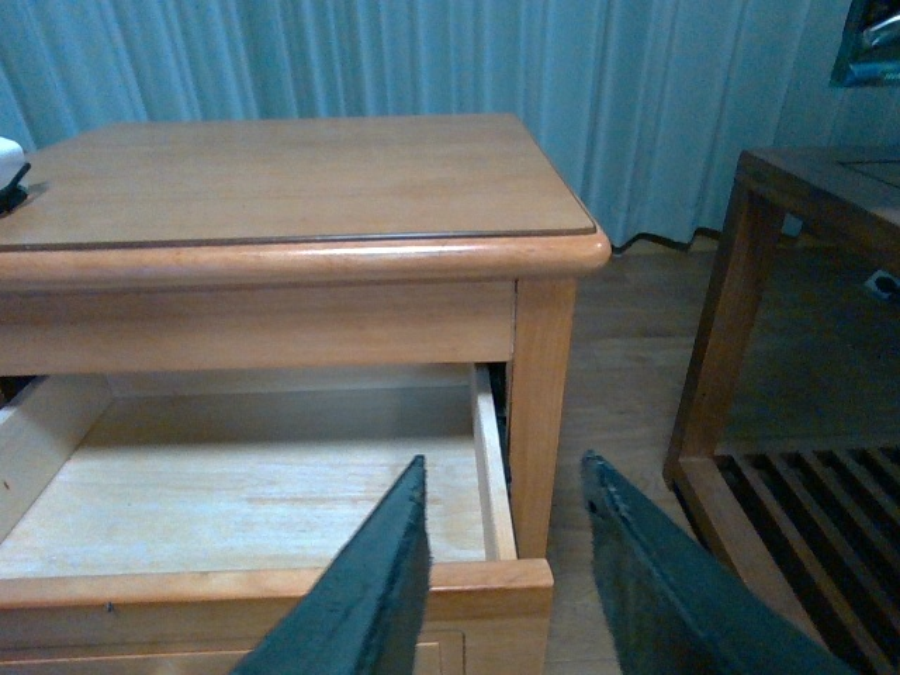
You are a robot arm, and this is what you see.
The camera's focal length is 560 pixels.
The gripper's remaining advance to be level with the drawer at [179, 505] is 22.2 centimetres.
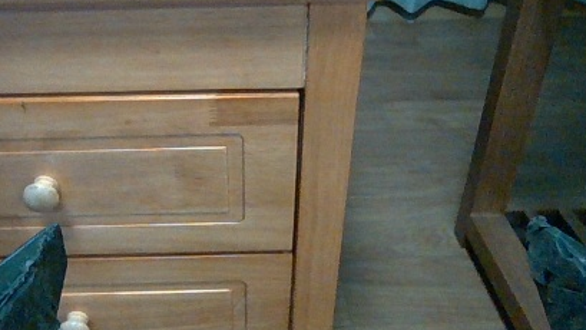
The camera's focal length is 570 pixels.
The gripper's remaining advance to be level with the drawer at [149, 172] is 25.8 centimetres.
